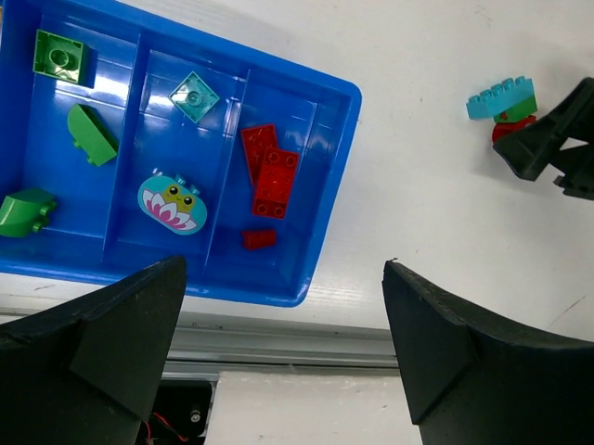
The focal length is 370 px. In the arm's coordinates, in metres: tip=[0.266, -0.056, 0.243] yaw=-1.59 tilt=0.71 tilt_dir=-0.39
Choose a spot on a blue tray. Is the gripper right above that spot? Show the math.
Blue tray: pixel (155, 57)
Going straight down, the gripper lands at: (223, 191)
Error right in the image: about -0.055 m
Error up in the image: about 0.120 m
Image right, in the arm's axes = (cos(yaw), sin(yaw)) = (cos(-1.59), sin(-1.59)) = (-0.019, -1.000)
Image up, in the arm's axes = (-sin(yaw), cos(yaw)) = (1.000, -0.019)
Move = error right * image right + error up * image up = -0.055 * (-0.019, -1.000) + 0.120 * (1.000, -0.019) = (0.121, 0.053) m
Target = tip + move = (0.266, -0.056) + (0.121, 0.053) = (0.387, -0.003) m
Length of the move = sqrt(0.121^2 + 0.053^2) = 0.132 m
Lined up (within 0.02 m)? 0.132 >= 0.02, so no
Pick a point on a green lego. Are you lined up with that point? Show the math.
Green lego: pixel (25, 209)
Going straight down, the gripper lands at: (223, 191)
Error right in the image: about -0.158 m
Error up in the image: about -0.003 m
Image right, in the arm's axes = (cos(yaw), sin(yaw)) = (cos(-1.59), sin(-1.59)) = (-0.019, -1.000)
Image up, in the arm's axes = (-sin(yaw), cos(yaw)) = (1.000, -0.019)
Move = error right * image right + error up * image up = -0.158 * (-0.019, -1.000) + (-0.003) * (1.000, -0.019) = (0.000, 0.158) m
Target = tip + move = (0.266, -0.056) + (0.000, 0.158) = (0.266, 0.102) m
Length of the move = sqrt(0.000^2 + 0.158^2) = 0.158 m
Lined up (within 0.02 m)? 0.158 >= 0.02, so no
